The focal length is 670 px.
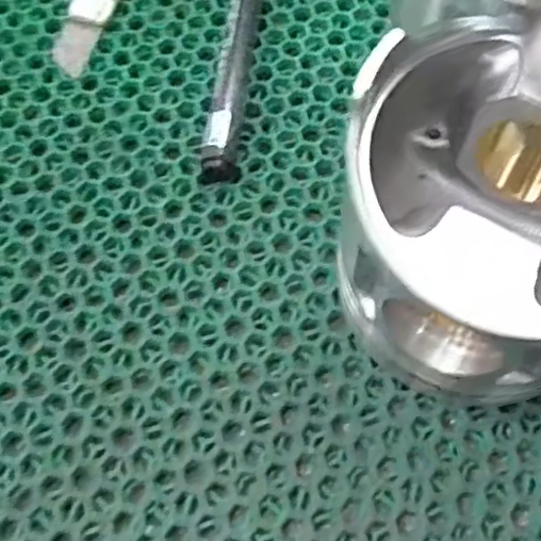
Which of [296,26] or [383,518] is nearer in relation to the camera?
[383,518]

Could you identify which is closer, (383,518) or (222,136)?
(383,518)

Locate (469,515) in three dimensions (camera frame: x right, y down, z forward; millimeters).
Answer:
(75, 92, 243)

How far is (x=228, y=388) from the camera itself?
0.27 meters

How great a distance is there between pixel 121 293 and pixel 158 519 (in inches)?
3.71

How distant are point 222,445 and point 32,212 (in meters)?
0.14

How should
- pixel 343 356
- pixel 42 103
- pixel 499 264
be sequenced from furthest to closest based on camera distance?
pixel 42 103 → pixel 343 356 → pixel 499 264

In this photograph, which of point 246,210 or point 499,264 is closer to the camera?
point 499,264

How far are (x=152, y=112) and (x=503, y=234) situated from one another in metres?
0.19

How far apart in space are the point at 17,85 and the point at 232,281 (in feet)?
0.50

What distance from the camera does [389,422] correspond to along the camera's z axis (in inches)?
10.20

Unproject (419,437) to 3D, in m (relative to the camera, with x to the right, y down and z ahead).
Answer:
(0.058, 0.066, 0.256)

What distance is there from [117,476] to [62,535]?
28 millimetres

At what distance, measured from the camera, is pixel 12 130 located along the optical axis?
1.075ft

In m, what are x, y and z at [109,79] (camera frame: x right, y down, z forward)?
(-0.079, -0.094, 0.338)

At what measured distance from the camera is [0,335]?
0.28 metres

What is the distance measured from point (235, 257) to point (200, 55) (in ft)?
0.38

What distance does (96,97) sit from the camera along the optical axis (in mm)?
334

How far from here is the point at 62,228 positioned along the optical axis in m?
0.30

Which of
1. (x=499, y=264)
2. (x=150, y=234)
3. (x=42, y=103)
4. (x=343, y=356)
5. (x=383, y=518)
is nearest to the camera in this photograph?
(x=499, y=264)

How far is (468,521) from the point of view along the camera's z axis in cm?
24.2

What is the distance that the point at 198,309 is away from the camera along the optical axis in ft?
0.93

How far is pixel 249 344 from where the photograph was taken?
275mm
